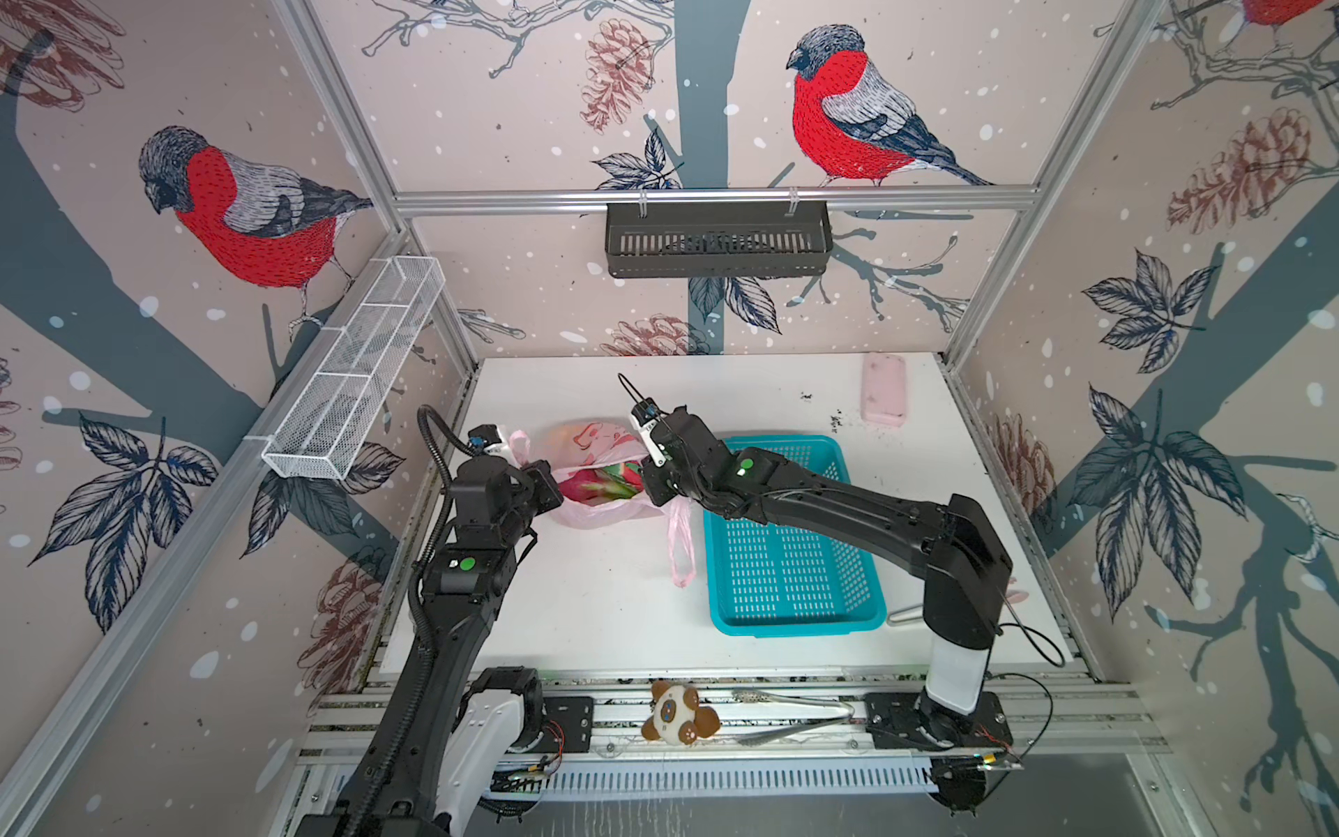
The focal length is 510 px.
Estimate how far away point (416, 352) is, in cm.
108.1
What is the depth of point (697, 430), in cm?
62.2
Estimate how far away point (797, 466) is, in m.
0.587
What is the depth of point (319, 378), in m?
0.736
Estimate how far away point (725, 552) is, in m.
0.923
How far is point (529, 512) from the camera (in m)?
0.669
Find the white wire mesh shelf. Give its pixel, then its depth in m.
(319, 438), 0.711 m
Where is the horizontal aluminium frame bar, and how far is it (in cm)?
(402, 201), 95.7 cm
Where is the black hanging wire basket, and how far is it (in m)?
(642, 243), 0.973 m
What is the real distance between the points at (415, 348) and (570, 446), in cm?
44.0
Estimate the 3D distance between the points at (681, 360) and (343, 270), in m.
0.717
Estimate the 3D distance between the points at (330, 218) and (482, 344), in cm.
46.2
